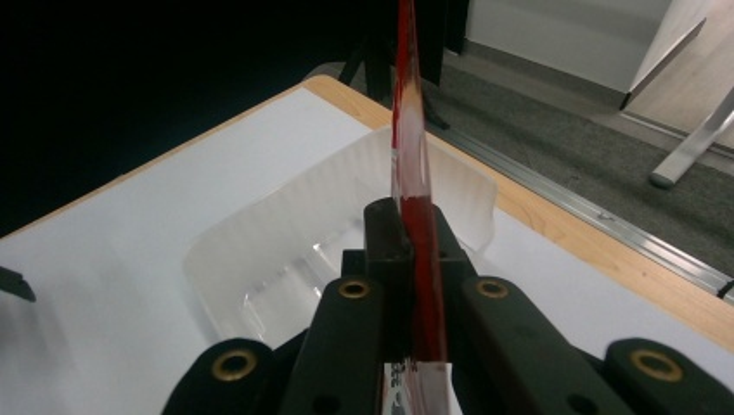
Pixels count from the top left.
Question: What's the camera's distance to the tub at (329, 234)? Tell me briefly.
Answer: That's 40.0cm.

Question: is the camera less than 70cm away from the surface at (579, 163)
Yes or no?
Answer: no

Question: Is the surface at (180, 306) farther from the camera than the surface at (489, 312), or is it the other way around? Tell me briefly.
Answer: My answer is the surface at (180, 306).

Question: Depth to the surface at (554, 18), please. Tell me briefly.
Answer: Depth: 148.8cm.

